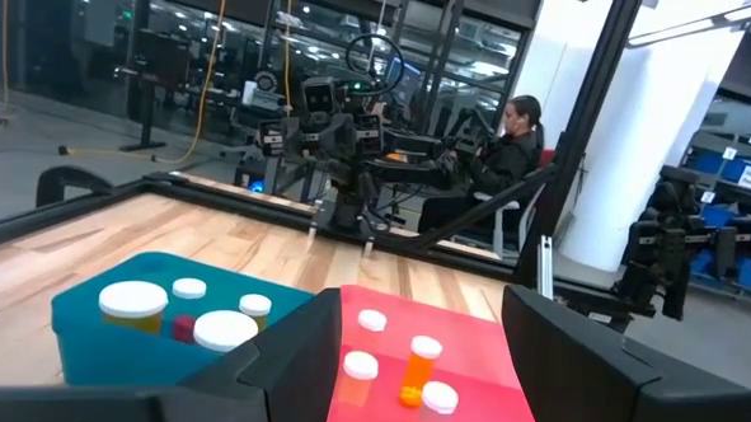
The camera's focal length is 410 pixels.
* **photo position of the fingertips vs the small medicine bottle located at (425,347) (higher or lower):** Higher
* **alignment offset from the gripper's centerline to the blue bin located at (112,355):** Left 20 cm, down 12 cm
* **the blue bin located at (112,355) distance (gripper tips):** 28 cm
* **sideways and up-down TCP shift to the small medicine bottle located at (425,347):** Right 3 cm, down 17 cm
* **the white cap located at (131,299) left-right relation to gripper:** Left
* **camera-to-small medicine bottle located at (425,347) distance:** 38 cm
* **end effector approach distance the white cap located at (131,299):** 17 cm
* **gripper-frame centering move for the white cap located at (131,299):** Left 20 cm, down 9 cm
